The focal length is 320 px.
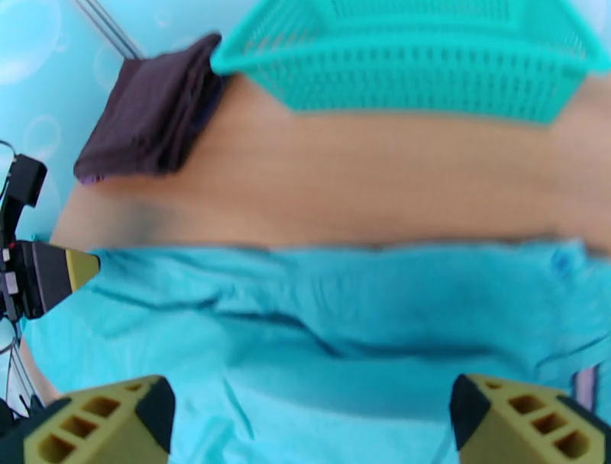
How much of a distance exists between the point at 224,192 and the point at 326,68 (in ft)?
0.52

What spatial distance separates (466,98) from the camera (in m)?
0.23

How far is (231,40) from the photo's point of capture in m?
0.26

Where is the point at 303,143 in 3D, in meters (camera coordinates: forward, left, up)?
(0.308, 0.011, 0.094)

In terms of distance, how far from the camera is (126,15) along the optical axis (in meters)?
0.47

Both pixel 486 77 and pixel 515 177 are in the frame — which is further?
pixel 515 177

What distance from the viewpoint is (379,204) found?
0.828ft

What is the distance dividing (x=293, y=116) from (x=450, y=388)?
29.6cm

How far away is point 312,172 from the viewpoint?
0.29 m

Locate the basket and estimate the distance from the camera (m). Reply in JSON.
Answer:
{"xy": [428, 68], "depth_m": 0.205}

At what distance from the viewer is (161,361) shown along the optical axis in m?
0.25

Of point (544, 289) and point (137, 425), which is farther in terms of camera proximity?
point (544, 289)

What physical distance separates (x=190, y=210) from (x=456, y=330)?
27.9 cm

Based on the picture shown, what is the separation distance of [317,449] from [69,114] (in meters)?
0.77

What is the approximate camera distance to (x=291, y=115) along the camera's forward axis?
13.12 inches

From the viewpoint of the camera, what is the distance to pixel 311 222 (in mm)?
267

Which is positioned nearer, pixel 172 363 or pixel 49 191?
pixel 172 363

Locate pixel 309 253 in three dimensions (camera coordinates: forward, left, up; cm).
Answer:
(25.3, 0.4, -1.1)
